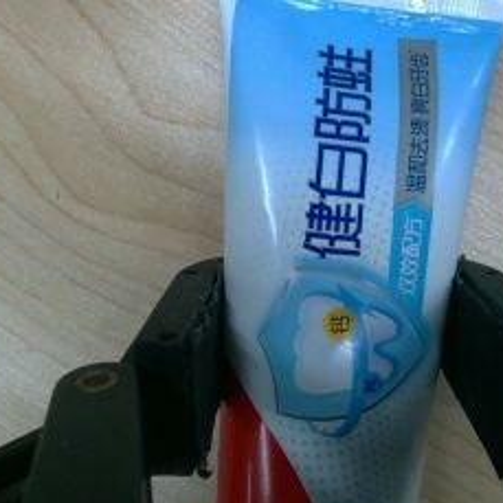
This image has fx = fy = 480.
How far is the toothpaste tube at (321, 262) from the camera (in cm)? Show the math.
True size ≈ 3.8 cm
Edges: (227, 262), (455, 264)
Apparent size = sqrt((455 - 227)^2 + (264 - 262)^2) = 228 px
Distance from the camera = focal length * true size / apparent size = 480 * 3.8 / 228 = 8.0 cm
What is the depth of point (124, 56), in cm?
10.4
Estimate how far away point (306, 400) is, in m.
0.08
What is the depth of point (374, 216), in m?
0.07
